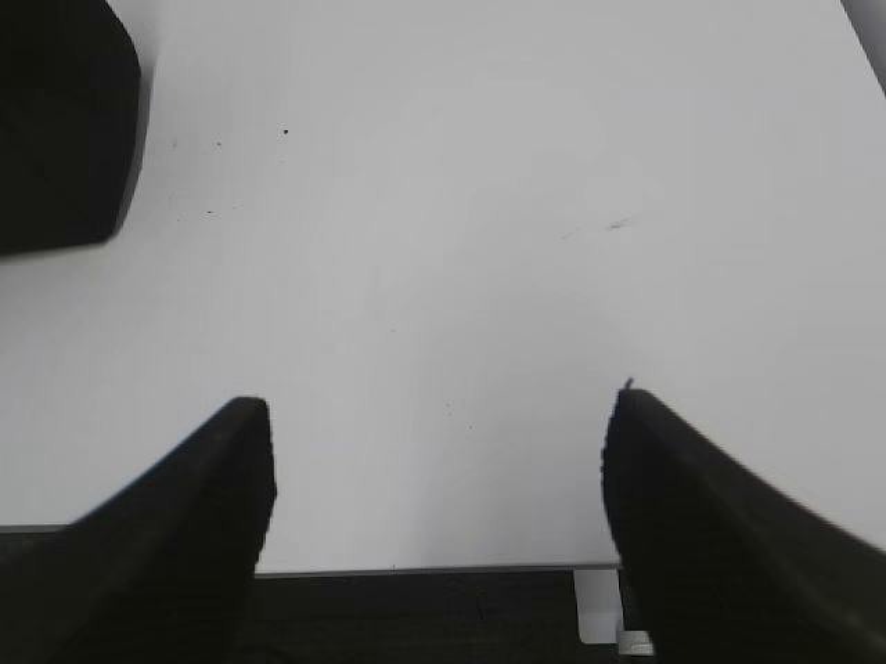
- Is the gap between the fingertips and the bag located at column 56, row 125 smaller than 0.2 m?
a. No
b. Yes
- a. No
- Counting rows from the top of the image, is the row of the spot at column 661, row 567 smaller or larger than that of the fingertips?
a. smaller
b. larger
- b. larger
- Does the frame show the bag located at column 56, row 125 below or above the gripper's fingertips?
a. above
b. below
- a. above
